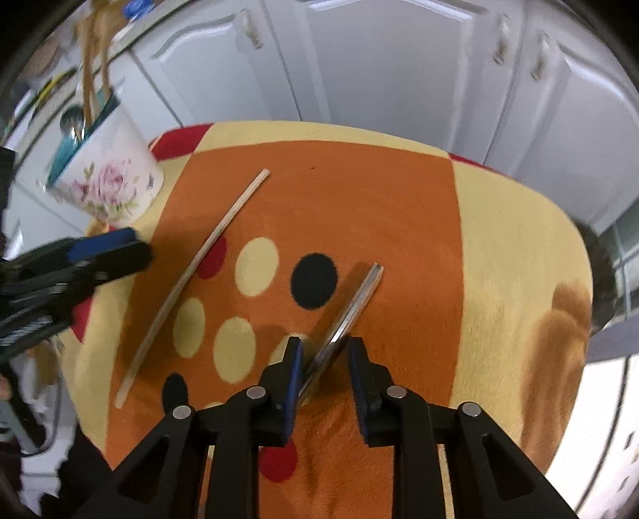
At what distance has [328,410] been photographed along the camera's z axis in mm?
118

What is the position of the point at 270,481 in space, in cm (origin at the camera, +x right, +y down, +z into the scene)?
(-3.0, 11.6, 10.7)

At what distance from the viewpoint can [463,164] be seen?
15.4 centimetres

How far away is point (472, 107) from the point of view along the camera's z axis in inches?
12.18

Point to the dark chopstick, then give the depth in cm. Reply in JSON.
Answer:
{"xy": [348, 315], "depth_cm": 12.9}

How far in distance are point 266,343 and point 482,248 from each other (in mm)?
146

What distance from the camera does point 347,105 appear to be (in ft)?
1.41

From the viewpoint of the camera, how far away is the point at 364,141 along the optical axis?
177mm

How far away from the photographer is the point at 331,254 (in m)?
0.15

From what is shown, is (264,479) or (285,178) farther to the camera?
(285,178)

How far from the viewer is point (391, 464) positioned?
101 mm

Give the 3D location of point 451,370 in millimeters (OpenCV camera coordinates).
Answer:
(69, 47, 113)

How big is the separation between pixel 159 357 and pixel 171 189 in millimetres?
171

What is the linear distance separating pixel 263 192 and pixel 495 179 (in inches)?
7.26

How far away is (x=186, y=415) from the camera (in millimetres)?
63

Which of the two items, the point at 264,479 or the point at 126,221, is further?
the point at 126,221

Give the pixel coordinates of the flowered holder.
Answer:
(108, 184)

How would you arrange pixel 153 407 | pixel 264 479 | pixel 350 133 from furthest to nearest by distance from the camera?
pixel 350 133 → pixel 153 407 → pixel 264 479

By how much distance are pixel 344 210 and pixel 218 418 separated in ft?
0.45
